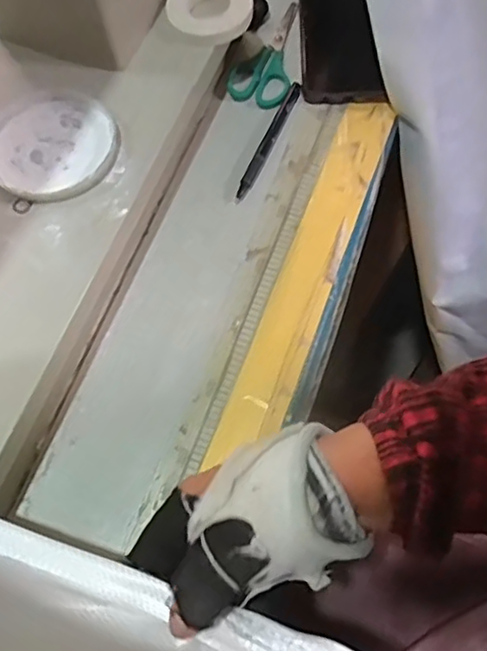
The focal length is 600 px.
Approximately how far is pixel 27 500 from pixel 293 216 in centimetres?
27.9

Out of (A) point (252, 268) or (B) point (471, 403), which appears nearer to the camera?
(B) point (471, 403)

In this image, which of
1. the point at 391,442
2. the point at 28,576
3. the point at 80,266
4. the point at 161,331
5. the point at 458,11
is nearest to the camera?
the point at 391,442

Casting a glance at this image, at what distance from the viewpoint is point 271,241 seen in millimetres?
463

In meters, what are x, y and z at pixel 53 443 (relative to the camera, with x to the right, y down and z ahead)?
(-0.127, 0.078, 0.404)

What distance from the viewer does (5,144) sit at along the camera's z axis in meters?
0.437

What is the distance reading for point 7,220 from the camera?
0.413 metres

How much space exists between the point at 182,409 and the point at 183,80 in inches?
9.65

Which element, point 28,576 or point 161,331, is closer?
point 28,576

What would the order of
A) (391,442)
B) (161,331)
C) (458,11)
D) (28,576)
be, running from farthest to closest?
(458,11)
(161,331)
(28,576)
(391,442)

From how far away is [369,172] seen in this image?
48.1cm

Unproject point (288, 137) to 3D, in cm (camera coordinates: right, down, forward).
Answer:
(3.8, -15.4, 50.1)

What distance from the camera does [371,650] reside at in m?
0.438

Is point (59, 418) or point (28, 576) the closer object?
point (28, 576)

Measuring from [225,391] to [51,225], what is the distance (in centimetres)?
16.1

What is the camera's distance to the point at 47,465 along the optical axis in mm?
398

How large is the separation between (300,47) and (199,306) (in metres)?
0.261

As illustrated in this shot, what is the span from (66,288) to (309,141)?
0.238 m

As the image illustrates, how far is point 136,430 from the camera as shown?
404 millimetres

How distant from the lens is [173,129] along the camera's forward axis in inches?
17.49

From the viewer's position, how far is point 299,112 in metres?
0.514

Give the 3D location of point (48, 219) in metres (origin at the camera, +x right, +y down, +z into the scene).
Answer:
(-0.131, -0.071, 0.413)

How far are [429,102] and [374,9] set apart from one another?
0.090 m
